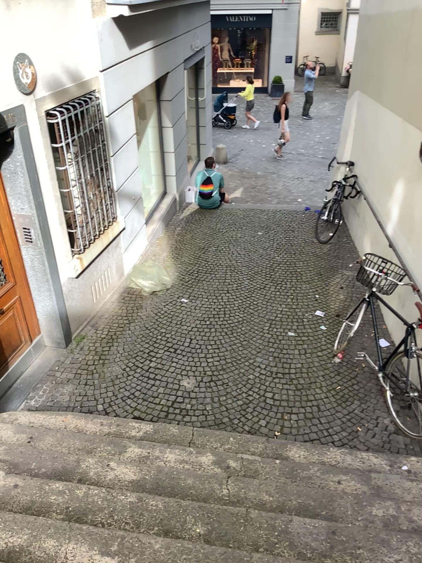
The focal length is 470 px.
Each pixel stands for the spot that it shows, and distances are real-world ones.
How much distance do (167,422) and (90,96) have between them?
10.3 ft

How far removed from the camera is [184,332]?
4949 mm

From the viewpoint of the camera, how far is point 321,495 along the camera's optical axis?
8.93 ft

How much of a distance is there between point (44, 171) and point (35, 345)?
169 centimetres

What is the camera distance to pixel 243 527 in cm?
238

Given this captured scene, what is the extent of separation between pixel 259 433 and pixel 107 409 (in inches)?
51.1

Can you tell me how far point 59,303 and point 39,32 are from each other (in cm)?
233

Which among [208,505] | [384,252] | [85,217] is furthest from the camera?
[384,252]

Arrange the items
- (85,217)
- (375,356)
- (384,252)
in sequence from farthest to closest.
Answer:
(384,252)
(85,217)
(375,356)

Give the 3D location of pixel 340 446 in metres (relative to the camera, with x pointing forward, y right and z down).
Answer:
(3.54, 0.99, 1.30)

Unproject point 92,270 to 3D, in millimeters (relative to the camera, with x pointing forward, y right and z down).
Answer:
(4918, -1244, -52)

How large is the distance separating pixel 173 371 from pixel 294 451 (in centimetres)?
150

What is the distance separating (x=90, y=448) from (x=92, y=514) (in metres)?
0.76

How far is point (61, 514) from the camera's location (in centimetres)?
240

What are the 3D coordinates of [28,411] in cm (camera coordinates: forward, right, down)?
(381, -148, 111)

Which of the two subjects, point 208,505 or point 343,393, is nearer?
point 208,505

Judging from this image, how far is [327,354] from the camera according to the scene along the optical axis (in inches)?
183

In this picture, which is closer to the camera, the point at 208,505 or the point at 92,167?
the point at 208,505

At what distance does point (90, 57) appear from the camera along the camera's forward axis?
4527mm

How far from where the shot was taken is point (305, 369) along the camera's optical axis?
4.44m

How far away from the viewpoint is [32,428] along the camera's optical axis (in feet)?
11.2

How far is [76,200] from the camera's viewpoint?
4434 millimetres
